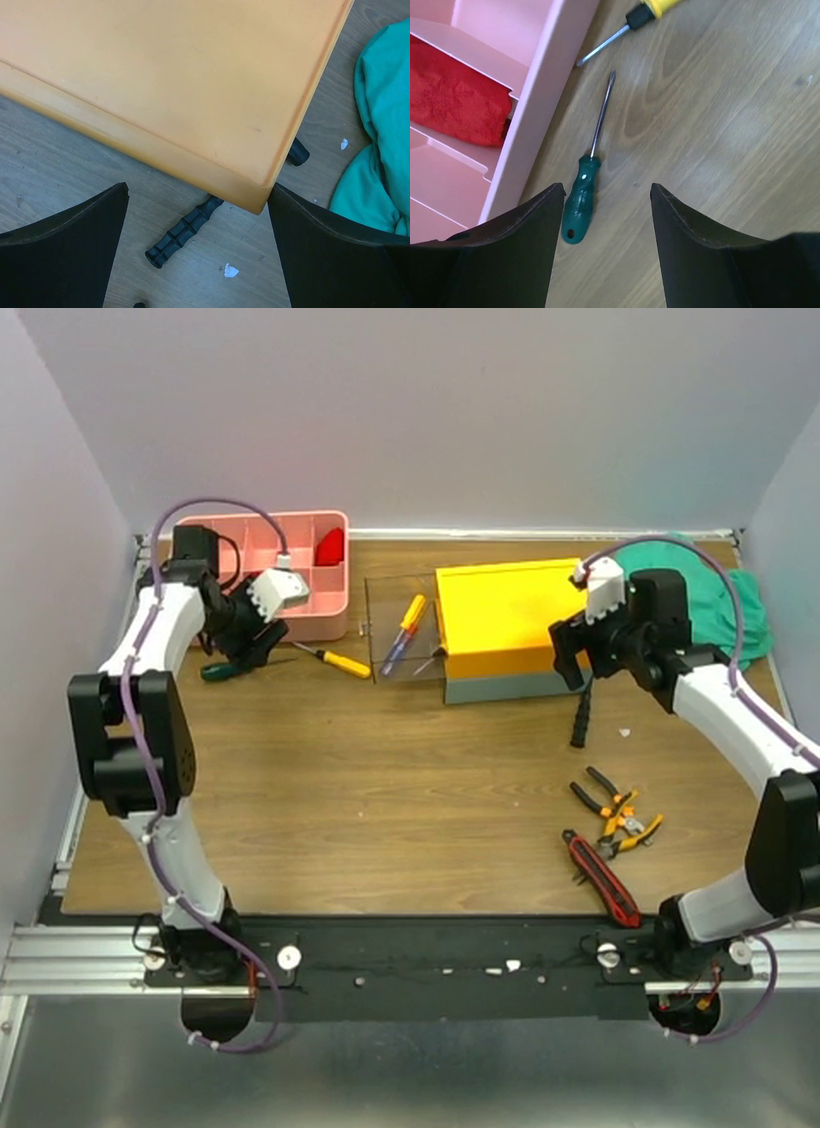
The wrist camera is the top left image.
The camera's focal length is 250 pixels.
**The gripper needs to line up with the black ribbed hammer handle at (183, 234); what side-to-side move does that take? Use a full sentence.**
The side offset from the fingertips to the black ribbed hammer handle at (183, 234) works out to 1.9 centimeters to the left.

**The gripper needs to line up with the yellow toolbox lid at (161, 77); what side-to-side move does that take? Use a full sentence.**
The side offset from the fingertips to the yellow toolbox lid at (161, 77) works out to 1.8 centimeters to the left.

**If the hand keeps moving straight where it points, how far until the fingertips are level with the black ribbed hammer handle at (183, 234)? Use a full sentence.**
In the pointing direction, the distance still to close between the jaws and the black ribbed hammer handle at (183, 234) is 2.6 centimeters.

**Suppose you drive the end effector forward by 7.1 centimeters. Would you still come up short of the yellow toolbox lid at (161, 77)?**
No

